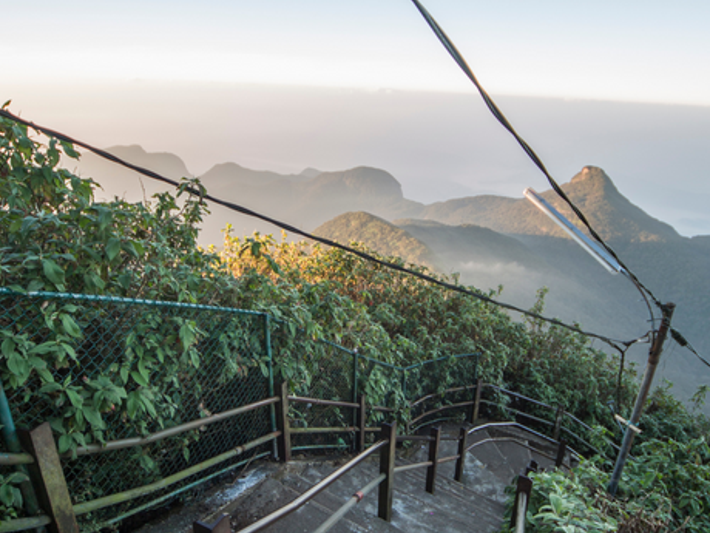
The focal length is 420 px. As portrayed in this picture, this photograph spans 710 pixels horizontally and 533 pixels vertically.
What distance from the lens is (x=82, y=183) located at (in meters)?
2.83

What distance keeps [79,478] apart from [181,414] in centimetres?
70

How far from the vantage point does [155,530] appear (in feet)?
8.53

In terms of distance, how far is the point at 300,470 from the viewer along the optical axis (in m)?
3.49

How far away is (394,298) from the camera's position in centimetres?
938

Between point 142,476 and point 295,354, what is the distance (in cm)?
153

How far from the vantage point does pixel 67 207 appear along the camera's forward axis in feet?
10.1

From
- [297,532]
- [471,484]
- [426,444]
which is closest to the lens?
[297,532]

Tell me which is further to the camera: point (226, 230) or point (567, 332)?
point (567, 332)

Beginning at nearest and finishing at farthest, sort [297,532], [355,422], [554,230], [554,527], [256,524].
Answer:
[256,524] < [554,527] < [297,532] < [355,422] < [554,230]

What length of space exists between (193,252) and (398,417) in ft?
14.7

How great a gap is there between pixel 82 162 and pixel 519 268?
5805 cm

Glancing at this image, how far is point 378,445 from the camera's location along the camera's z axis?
279 centimetres

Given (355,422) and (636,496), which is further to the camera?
(355,422)

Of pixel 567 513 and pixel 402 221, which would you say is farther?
pixel 402 221

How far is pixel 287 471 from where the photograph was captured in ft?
11.2

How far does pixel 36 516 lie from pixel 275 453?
1788 millimetres

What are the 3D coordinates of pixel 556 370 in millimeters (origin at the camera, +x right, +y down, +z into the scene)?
(5559, 2853, 11074)

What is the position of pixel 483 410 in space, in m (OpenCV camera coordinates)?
(3.01, 3.34, 9.43)

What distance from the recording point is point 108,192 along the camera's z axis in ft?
12.0

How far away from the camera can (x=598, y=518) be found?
2206mm

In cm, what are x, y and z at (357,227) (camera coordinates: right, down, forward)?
(30, -312, 3442)

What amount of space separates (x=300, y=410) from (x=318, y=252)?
15.4 feet
